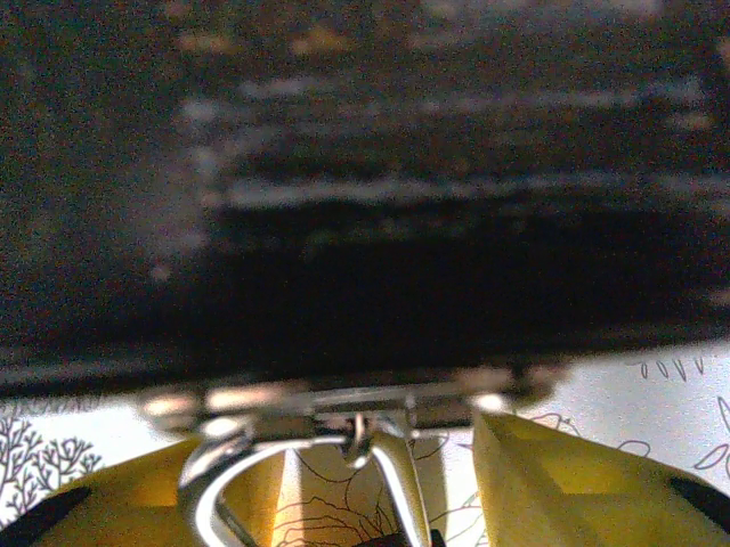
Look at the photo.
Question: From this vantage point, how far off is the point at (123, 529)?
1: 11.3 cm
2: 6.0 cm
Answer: 2: 6.0 cm

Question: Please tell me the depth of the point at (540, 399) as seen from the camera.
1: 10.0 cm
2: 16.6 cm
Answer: 1: 10.0 cm

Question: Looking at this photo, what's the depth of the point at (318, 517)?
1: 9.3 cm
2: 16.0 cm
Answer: 1: 9.3 cm

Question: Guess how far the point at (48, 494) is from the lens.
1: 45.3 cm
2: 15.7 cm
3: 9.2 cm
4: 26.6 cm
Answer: 3: 9.2 cm

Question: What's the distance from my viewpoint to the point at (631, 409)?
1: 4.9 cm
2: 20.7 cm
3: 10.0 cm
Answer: 3: 10.0 cm

